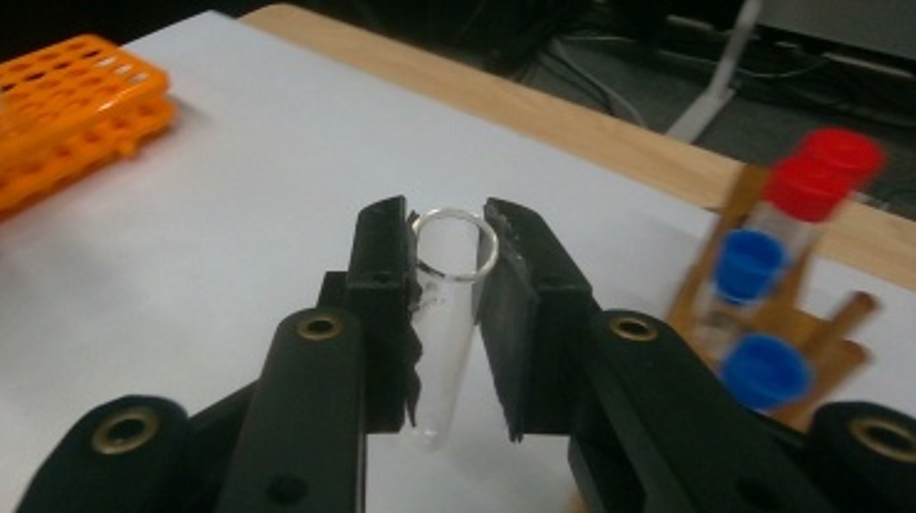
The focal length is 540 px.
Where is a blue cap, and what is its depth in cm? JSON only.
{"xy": [751, 262], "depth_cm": 14.9}
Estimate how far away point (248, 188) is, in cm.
37.3
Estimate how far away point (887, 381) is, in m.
0.26
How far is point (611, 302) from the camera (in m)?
0.29
